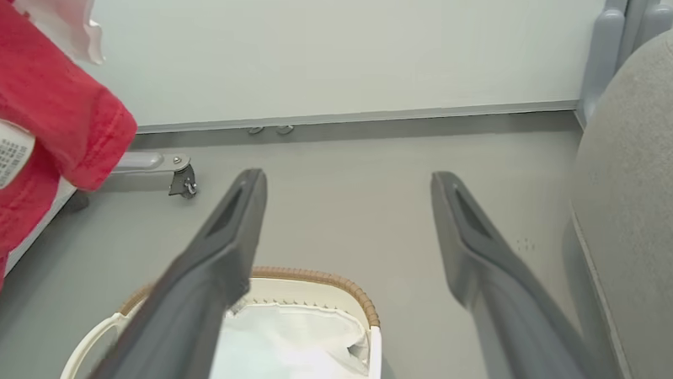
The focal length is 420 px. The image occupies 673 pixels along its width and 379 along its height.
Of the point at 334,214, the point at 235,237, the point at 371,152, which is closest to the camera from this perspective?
the point at 235,237

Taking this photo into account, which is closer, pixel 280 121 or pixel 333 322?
pixel 333 322

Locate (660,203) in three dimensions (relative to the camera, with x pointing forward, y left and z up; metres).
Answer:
(0.308, -0.243, -0.011)

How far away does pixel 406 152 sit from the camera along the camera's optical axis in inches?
31.19

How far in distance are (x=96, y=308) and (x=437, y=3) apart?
28.38 inches

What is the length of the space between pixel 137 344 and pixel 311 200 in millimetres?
685

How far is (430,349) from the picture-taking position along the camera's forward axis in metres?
0.531

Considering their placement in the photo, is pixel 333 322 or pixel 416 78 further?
pixel 416 78

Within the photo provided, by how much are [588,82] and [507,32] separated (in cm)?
16.3

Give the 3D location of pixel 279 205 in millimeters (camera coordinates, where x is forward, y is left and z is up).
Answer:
(747, 102, -29)

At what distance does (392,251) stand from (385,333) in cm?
12.8

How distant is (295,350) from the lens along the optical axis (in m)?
0.505

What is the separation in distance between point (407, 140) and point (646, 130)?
498mm

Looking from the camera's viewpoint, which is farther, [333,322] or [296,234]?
[296,234]

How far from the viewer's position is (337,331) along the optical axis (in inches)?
18.78

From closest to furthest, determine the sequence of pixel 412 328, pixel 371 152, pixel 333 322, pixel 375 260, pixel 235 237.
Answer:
pixel 235 237 → pixel 333 322 → pixel 412 328 → pixel 375 260 → pixel 371 152

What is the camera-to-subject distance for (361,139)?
0.843 m

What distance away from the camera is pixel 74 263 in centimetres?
75.0

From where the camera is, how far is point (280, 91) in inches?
30.25

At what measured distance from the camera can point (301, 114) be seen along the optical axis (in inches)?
31.49

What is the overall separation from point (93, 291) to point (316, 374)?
1.437ft

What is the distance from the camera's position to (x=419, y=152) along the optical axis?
0.785m

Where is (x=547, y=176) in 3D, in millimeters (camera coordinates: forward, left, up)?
(687, -349, 22)
